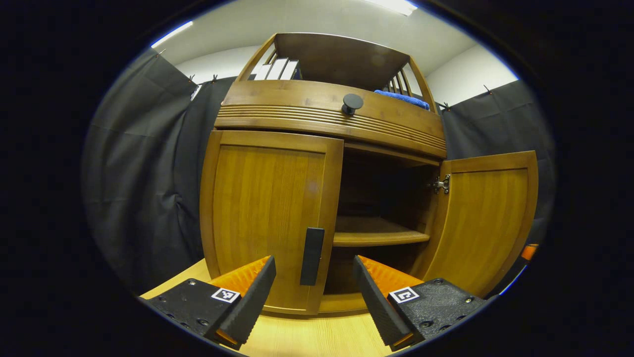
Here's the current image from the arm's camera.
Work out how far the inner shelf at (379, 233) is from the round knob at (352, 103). 349 millimetres.
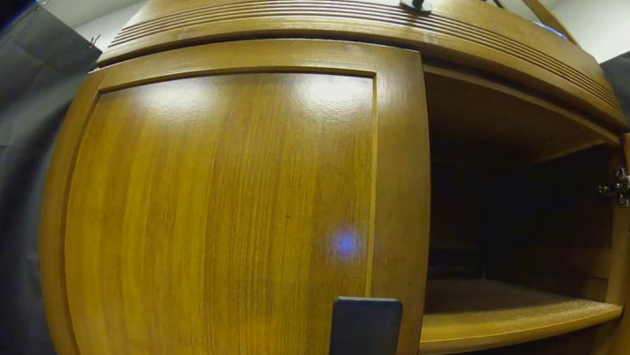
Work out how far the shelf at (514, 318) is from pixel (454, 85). 229 millimetres.
